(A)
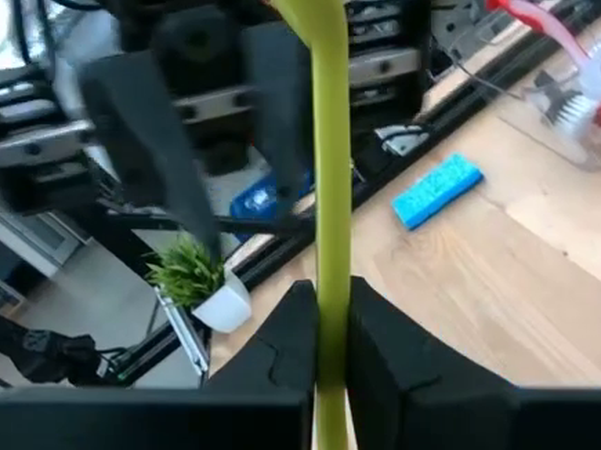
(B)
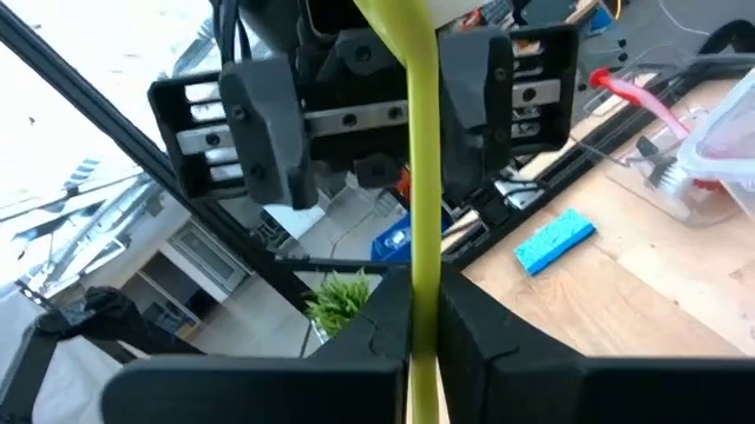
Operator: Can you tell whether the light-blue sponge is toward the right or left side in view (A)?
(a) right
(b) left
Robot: a
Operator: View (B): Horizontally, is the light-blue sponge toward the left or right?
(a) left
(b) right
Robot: b
